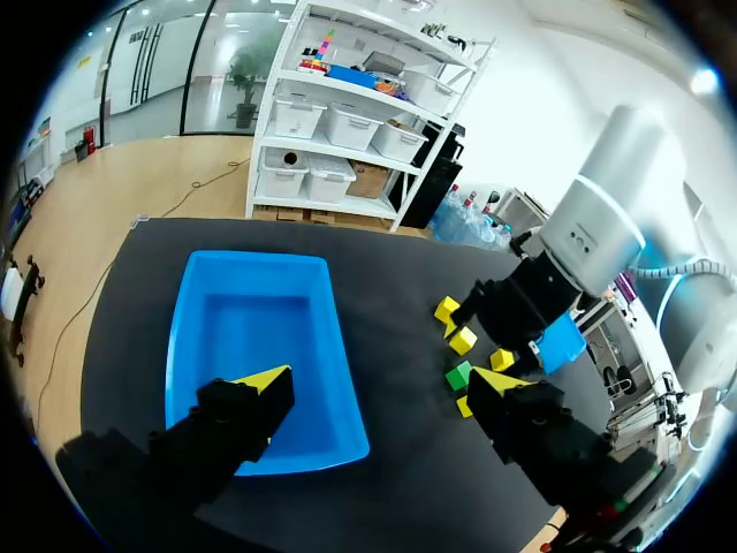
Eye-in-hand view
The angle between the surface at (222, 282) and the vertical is 3 degrees.
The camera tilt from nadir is 48 degrees.
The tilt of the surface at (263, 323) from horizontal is 1 degree.
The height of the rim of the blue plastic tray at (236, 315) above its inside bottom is 2.5 inches.
